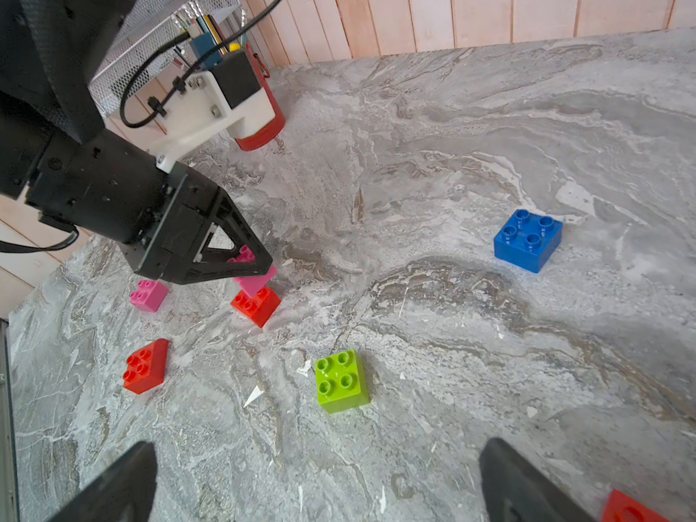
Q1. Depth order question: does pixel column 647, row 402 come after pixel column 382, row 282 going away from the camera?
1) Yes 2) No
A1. 2

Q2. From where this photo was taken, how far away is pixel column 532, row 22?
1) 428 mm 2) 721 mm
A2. 1

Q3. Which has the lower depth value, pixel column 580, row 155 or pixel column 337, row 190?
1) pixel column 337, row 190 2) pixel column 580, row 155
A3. 2

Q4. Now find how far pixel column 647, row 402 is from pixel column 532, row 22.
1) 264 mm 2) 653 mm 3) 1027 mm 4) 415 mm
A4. 4

